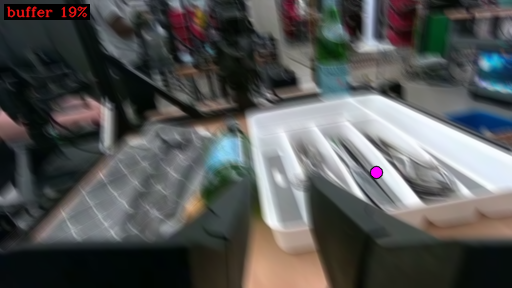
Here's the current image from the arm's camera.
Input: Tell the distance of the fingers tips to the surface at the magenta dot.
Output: Measured from the fingertips, the surface at the magenta dot is 0.31 m away.
